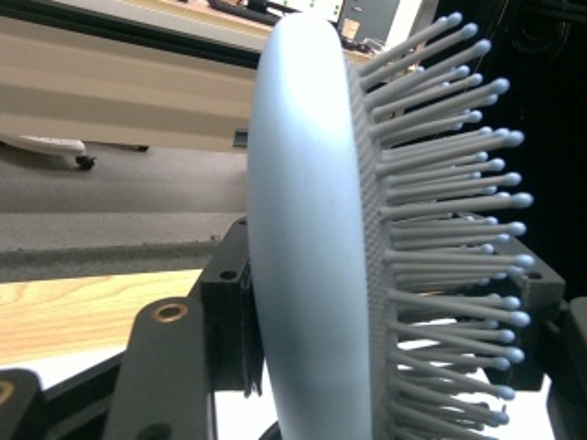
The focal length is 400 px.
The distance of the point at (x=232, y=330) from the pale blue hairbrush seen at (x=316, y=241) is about 0.030 m.
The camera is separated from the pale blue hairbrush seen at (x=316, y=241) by 0.064 m.
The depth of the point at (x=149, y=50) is 1.111 m.
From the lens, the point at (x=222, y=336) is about 0.081 m away.
